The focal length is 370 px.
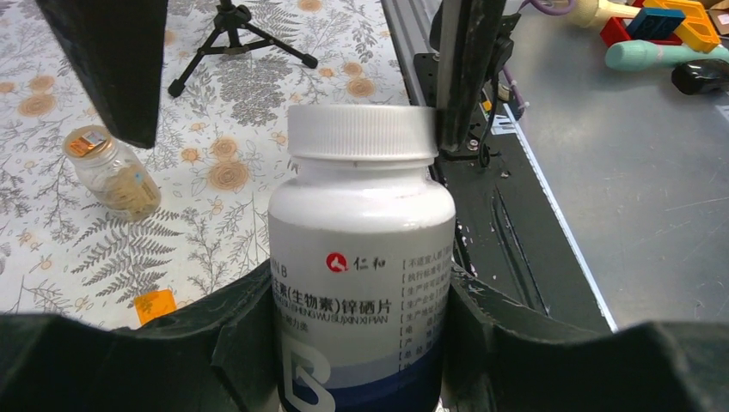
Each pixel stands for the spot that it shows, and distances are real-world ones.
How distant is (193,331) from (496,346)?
2.19 inches

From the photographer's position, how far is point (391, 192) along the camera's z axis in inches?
3.35

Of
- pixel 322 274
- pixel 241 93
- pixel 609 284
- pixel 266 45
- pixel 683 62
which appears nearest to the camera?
pixel 322 274

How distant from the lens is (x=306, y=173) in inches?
3.48

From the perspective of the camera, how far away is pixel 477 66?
0.08 m

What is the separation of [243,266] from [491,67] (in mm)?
333

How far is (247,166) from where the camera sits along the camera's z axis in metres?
0.43

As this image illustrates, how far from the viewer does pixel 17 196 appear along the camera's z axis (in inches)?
15.15

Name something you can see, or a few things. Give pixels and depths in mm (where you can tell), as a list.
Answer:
- white bottle (361,249): 81 mm
- clear tan bottle (112,172)
- small black tripod (232,34): 501 mm

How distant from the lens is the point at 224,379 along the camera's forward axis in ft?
0.24

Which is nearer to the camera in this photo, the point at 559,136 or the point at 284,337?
the point at 284,337

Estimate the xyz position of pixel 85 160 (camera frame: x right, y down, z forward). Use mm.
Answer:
(-235, -42, 306)

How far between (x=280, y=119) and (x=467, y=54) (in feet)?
1.40

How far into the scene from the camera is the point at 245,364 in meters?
0.08

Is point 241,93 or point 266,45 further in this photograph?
point 266,45

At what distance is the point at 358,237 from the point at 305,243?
12 millimetres

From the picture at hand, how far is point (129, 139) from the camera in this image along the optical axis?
91mm

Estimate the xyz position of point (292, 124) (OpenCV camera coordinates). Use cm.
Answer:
(-1.8, -2.1, 8.8)
